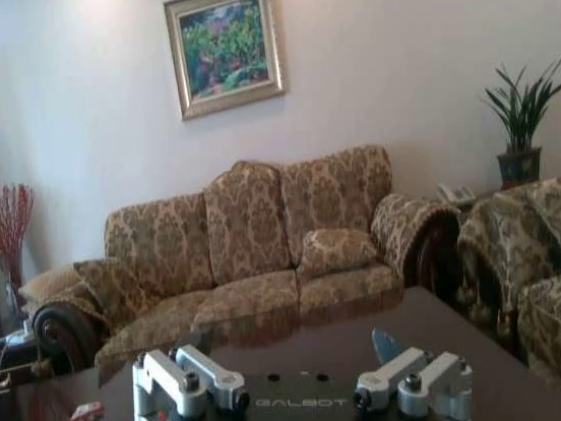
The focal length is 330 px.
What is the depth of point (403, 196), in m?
1.96
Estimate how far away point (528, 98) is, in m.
2.17
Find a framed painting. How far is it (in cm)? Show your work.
Pixel: (222, 28)
Opposite edges: (173, 56), (276, 39)
Size in pixels = sqrt((276 - 173)**2 + (56 - 39)**2) = 104 px
Real size ~ 77.1 cm
Depth = focal length * real size / size in pixels = 330 * 77.1 / 104 = 244.6 cm
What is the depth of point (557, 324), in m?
1.04
